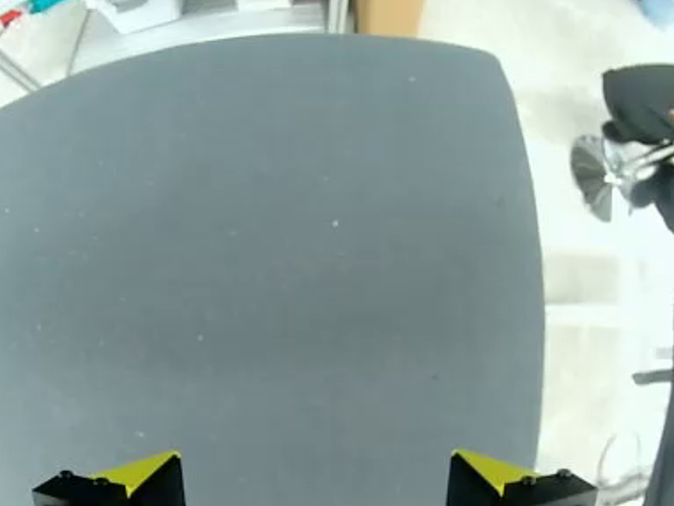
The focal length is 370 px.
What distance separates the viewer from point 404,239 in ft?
1.126

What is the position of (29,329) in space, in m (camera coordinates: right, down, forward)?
(-0.338, 0.068, 0.305)

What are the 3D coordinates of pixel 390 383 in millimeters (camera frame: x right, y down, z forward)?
(49, 115, 320)

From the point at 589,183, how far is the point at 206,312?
149.3cm

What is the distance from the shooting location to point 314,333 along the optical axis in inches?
12.75

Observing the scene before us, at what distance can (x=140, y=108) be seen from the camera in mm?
353

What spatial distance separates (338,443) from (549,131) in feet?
4.704

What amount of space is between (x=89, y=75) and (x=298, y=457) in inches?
19.88

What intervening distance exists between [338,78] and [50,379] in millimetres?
443

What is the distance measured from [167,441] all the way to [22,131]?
0.432 meters

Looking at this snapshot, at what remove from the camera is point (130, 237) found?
0.329 metres

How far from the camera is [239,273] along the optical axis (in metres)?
0.329

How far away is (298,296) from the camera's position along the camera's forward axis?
1.078 feet

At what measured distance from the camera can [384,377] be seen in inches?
12.64

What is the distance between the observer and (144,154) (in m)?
0.344

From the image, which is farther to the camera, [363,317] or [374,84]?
[374,84]

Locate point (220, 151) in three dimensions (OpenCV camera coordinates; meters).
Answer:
(-0.112, -0.103, 0.348)

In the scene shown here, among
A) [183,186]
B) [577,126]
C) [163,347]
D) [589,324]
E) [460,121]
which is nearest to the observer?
[163,347]

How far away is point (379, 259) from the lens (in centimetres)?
33.9

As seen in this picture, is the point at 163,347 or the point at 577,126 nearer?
the point at 163,347

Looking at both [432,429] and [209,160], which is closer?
[432,429]

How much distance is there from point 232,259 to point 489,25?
5.339 ft

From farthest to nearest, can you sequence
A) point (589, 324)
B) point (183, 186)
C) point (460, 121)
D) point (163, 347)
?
point (589, 324), point (460, 121), point (183, 186), point (163, 347)
